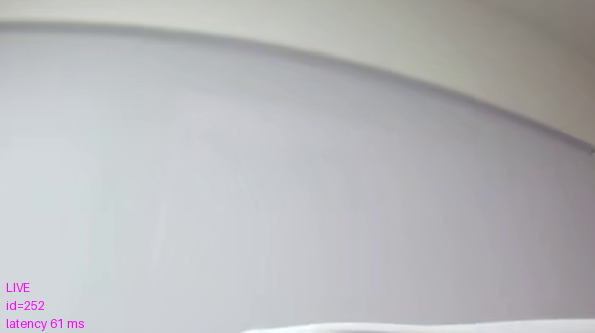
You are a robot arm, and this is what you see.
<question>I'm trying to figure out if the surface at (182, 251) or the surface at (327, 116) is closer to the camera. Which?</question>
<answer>surface at (182, 251)</answer>
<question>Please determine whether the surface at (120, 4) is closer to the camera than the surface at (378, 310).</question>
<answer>no</answer>
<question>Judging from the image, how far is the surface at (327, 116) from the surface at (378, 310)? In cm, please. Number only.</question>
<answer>38.7</answer>
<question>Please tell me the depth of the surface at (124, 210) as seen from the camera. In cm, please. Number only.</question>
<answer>73.8</answer>
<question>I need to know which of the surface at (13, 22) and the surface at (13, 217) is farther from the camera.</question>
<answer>surface at (13, 22)</answer>
